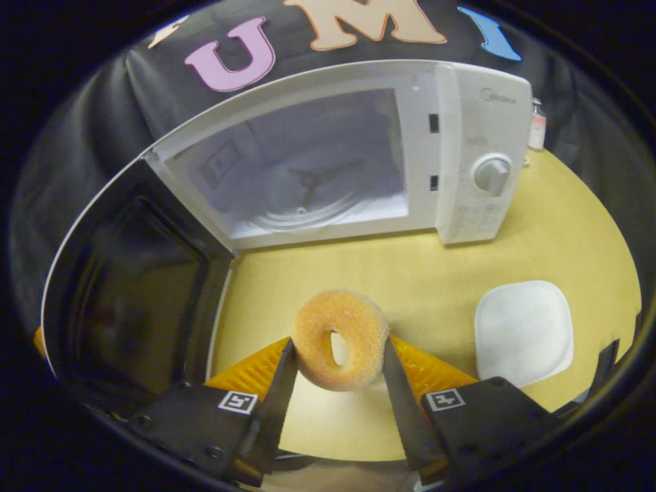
Input: Judging by depth only, is pixel <459, 216> nearer to the viewer than the wooden table at <419, 272>?
Output: Yes.
Input: Distance of the open microwave at <344, 150> from the lens? [cm]
Output: 22.6 centimetres.
Input: Could you estimate how far pixel <292, 211> is from the camera? [cm]
Output: 31.0 centimetres.
Input: Out of pixel <460, 169> and pixel <493, 126>, which is closer in?
Output: Pixel <493, 126>.
Input: How far is it from the open microwave at <344, 150> over to pixel <493, 126>? [cm]
Output: 16.2 centimetres.
